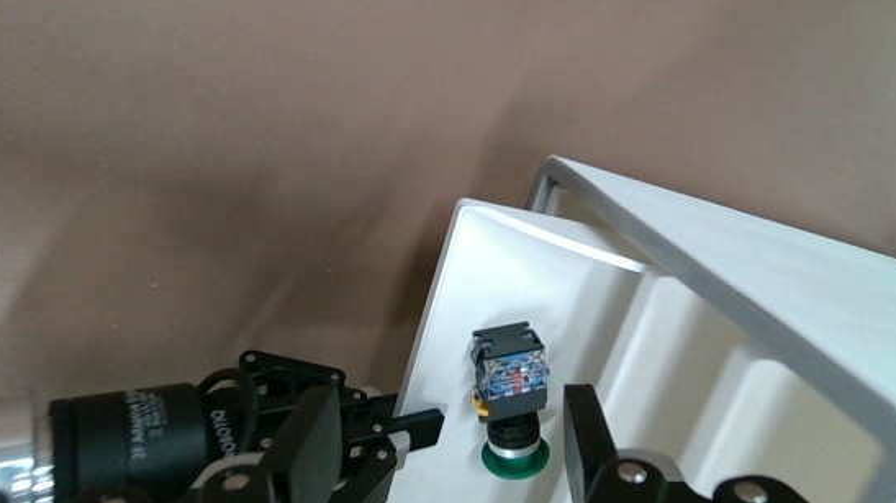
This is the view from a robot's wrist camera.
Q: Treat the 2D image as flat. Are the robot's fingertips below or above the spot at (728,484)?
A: above
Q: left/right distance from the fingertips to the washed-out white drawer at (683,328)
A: right: 10.0 centimeters
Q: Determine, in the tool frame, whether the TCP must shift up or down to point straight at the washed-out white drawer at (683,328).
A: down
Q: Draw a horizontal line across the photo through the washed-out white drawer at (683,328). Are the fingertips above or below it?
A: below
